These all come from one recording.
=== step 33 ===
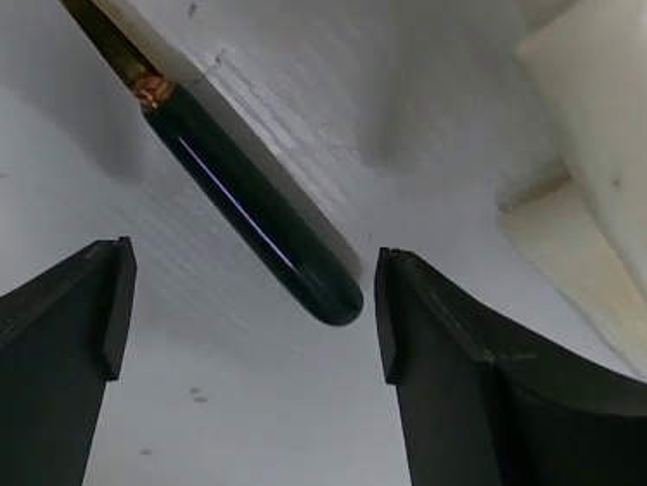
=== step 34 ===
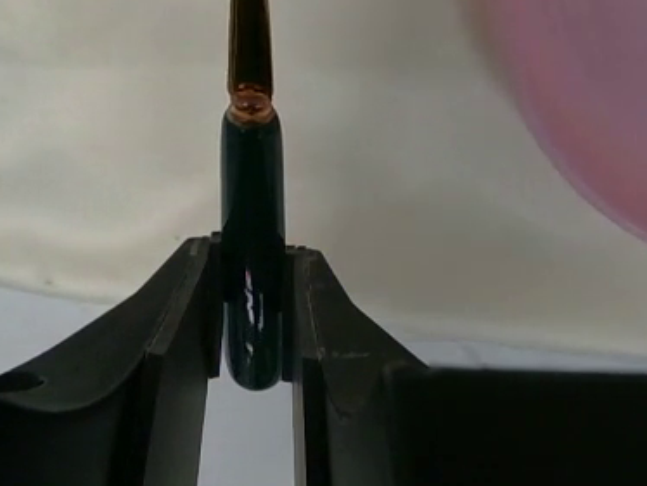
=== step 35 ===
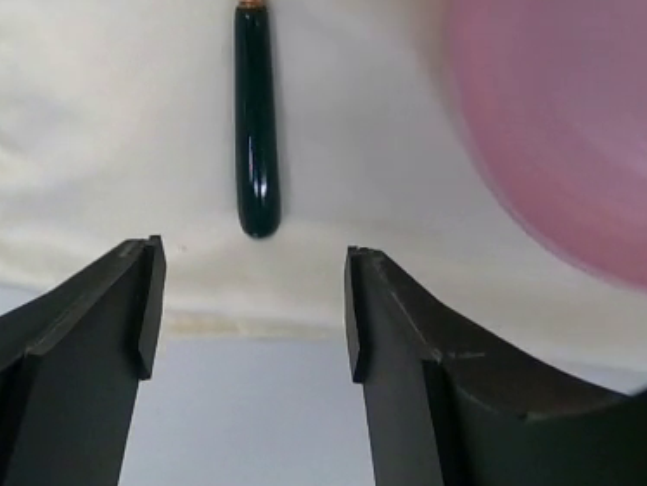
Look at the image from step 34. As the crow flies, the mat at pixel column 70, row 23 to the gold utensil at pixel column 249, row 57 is 92 millimetres.
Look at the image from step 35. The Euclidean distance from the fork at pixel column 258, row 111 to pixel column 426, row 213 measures 67 millimetres.
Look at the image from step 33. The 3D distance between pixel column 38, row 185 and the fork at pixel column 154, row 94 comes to 43 millimetres.
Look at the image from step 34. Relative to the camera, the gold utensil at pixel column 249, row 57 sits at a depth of 121 millimetres.
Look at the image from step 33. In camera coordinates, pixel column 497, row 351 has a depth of 90 millimetres.
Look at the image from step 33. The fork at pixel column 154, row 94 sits 130 millimetres from the camera.
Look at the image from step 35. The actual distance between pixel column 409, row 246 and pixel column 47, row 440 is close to 167 millimetres.
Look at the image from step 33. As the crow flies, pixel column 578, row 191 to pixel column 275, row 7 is 82 millimetres.
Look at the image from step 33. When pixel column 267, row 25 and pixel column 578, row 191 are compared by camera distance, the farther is pixel column 578, row 191.
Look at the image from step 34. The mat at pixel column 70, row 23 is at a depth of 185 millimetres.
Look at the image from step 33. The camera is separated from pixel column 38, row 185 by 153 millimetres.
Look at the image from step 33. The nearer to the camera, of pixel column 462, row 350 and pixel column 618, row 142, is pixel column 462, row 350.
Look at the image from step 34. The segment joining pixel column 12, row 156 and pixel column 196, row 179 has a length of 59 millimetres.
